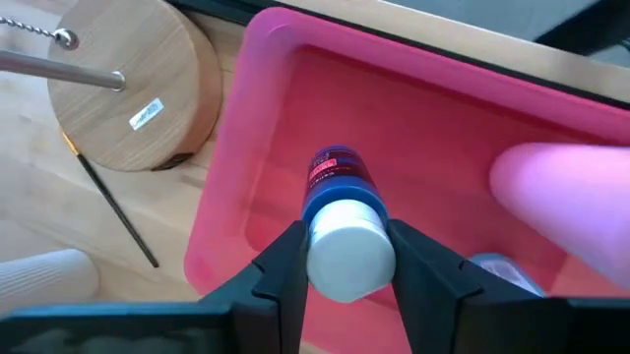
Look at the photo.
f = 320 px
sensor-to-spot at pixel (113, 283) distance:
31 cm
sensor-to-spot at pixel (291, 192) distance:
26 cm
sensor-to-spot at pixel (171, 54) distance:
23 cm
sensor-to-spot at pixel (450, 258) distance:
7 cm
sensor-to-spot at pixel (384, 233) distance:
9 cm
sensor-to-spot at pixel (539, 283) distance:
23 cm
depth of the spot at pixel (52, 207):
32 cm
